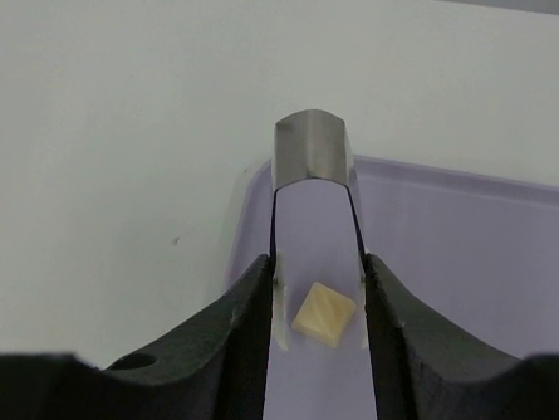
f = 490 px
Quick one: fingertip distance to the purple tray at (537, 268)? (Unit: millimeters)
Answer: 176 millimetres
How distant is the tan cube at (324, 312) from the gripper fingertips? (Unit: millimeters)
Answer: 111 millimetres
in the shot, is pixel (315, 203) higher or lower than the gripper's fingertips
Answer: higher
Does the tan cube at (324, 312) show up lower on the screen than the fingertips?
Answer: yes
